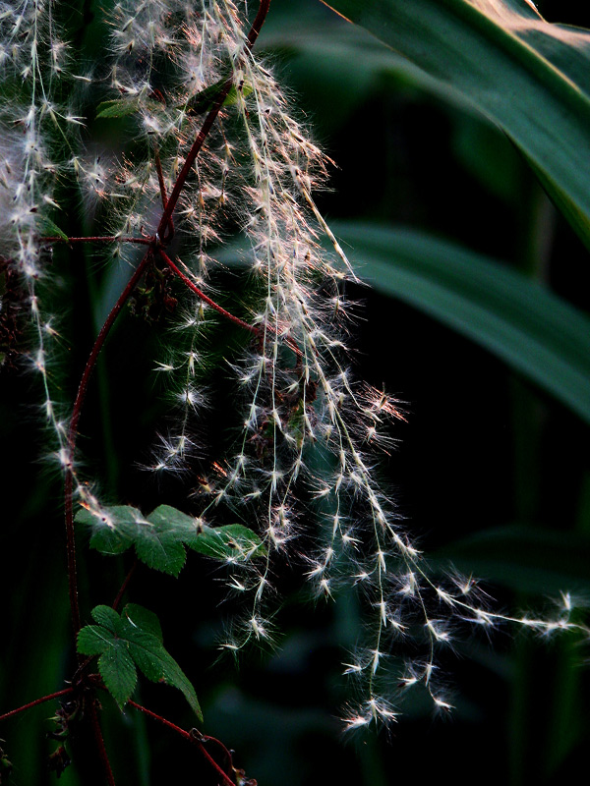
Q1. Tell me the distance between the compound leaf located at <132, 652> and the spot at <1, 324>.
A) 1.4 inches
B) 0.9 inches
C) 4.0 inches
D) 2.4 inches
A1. C

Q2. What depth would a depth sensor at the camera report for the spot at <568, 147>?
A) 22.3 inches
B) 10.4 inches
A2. B

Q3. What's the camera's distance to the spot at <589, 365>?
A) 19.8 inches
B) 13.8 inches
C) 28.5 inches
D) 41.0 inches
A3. B

